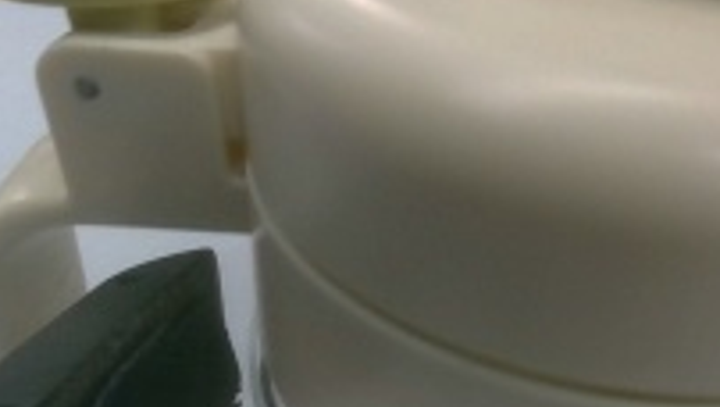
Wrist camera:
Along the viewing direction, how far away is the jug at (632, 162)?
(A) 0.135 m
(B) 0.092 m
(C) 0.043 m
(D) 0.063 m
C
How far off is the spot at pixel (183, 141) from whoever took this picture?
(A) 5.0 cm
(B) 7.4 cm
B
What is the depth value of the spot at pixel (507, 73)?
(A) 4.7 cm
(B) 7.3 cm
A
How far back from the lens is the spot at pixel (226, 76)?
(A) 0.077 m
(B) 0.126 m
A
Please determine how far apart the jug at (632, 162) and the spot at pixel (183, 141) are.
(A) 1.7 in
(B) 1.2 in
A
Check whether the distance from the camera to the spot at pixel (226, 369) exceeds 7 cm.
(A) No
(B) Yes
B
